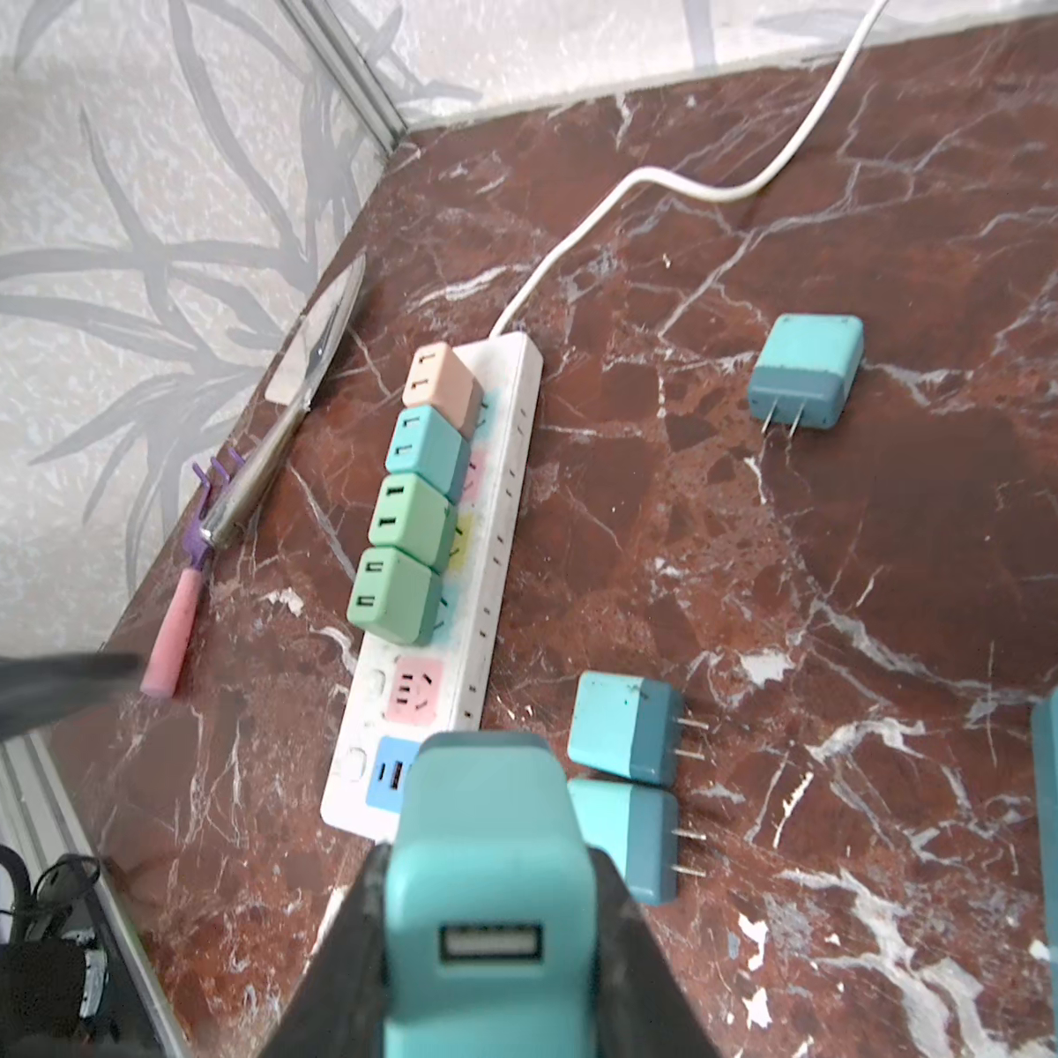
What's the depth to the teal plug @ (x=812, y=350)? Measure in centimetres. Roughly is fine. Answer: roughly 29 centimetres
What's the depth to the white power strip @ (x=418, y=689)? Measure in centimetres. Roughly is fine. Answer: roughly 33 centimetres
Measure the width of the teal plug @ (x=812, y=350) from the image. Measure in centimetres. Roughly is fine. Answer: roughly 4 centimetres
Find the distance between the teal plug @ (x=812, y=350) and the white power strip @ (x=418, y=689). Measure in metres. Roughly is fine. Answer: roughly 0.26 metres
